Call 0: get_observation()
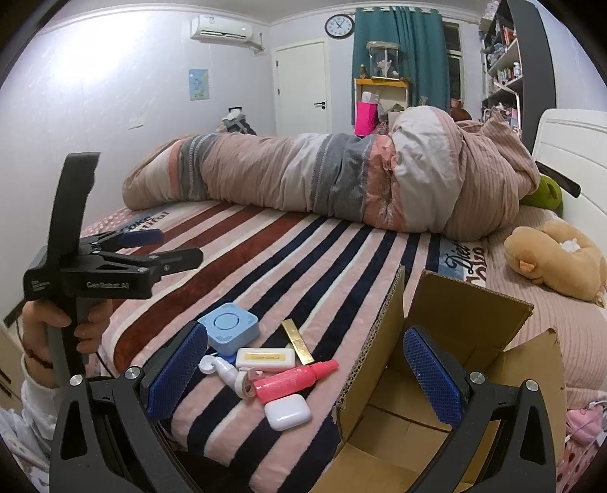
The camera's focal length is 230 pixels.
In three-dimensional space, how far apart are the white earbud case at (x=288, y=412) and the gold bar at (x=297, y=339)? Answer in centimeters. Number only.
11.8
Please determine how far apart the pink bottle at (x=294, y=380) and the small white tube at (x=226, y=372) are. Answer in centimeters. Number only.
9.1
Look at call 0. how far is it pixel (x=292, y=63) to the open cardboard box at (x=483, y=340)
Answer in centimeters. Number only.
376.5
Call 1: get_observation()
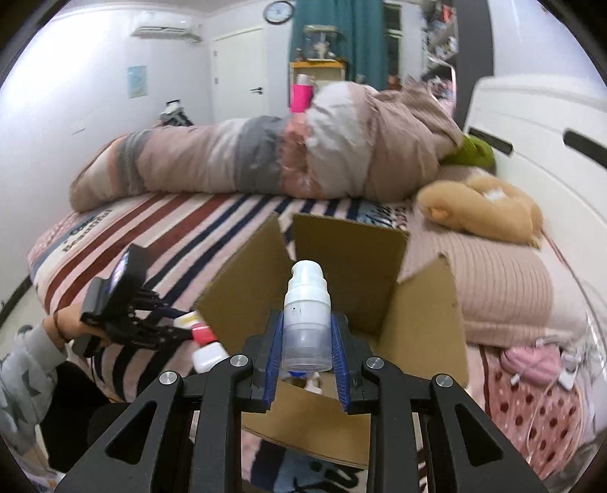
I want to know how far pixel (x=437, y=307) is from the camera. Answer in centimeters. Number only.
17.6
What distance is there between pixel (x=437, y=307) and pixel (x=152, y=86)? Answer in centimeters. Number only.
323.2
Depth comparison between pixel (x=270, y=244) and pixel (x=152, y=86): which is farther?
pixel (x=152, y=86)
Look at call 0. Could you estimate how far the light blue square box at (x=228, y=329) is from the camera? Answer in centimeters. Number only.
33.0
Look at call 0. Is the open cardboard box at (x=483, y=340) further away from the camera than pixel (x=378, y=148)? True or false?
False
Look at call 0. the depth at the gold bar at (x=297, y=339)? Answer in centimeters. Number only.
33.5
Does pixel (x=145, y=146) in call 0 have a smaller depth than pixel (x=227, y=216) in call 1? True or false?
False
